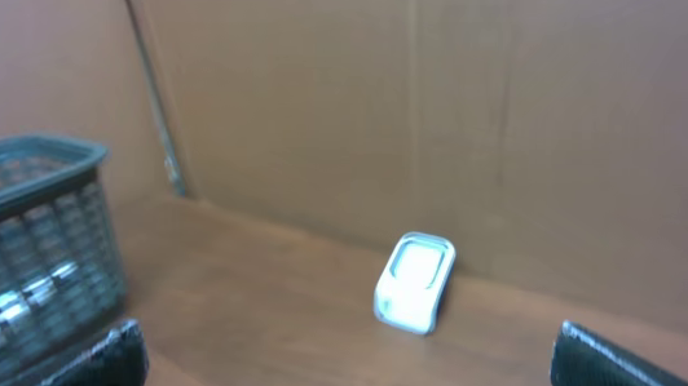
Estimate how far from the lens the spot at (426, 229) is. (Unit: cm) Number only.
74.6
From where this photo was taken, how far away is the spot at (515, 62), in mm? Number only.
551
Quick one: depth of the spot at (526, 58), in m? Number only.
0.540
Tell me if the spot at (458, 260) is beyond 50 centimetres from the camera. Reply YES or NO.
YES
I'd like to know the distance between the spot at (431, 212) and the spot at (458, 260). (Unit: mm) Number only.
98
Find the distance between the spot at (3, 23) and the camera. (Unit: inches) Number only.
32.2
